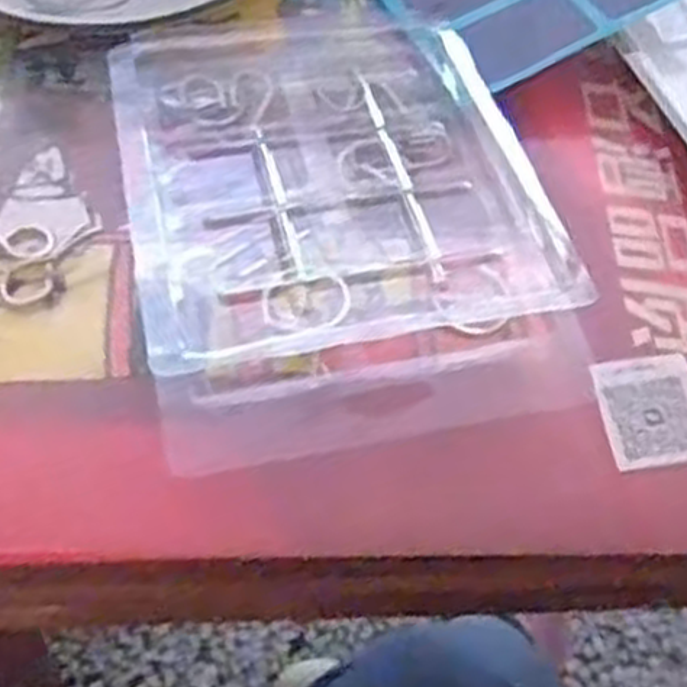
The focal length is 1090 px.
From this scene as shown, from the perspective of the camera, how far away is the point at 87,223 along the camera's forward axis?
0.378m

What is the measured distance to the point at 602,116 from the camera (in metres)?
0.419

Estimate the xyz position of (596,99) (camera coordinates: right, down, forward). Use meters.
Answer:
(0.101, -0.097, 0.425)

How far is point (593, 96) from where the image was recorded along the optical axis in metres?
0.426

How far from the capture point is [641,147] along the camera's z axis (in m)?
0.409

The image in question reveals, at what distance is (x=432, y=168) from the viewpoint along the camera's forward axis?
0.387 m

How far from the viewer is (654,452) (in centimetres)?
33.3

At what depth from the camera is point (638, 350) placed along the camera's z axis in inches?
14.04

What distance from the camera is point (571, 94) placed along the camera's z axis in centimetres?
42.3

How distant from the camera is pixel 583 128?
0.415 metres
